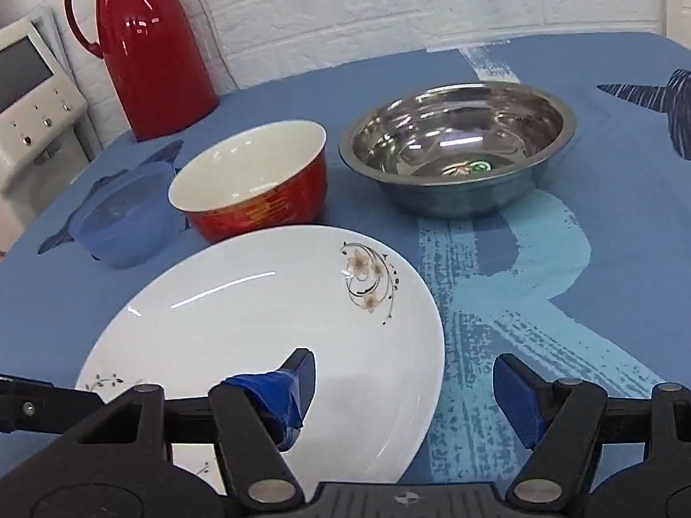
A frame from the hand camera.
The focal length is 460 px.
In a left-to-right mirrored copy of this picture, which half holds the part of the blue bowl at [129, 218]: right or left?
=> right
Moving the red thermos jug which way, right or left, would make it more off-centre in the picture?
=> left
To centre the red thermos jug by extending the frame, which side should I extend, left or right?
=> left
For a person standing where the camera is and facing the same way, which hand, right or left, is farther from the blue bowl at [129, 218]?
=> right
